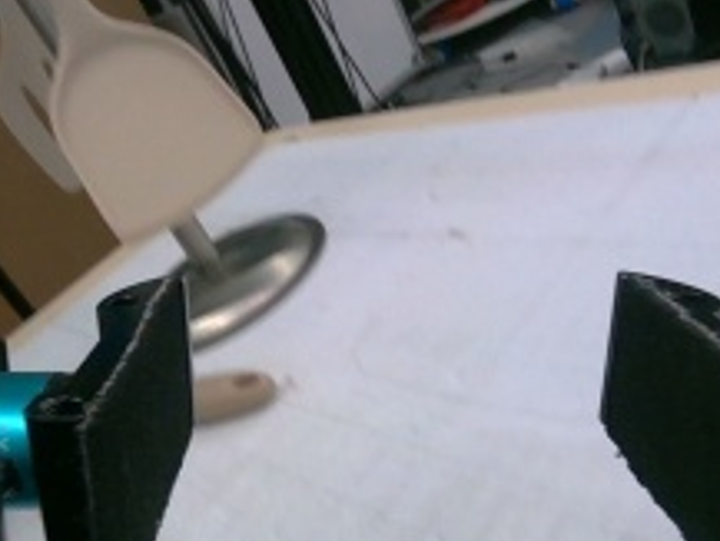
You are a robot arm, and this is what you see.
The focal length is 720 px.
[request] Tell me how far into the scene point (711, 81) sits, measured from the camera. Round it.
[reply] 15 in
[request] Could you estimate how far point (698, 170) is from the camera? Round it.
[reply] 13 in
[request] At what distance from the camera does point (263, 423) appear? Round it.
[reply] 12 in
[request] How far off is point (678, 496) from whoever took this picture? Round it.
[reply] 3 in
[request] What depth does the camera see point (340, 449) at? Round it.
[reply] 11 in
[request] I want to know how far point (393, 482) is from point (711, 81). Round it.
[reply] 11 in
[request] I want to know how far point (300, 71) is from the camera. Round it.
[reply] 61 in
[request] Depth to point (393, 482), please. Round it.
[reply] 10 in
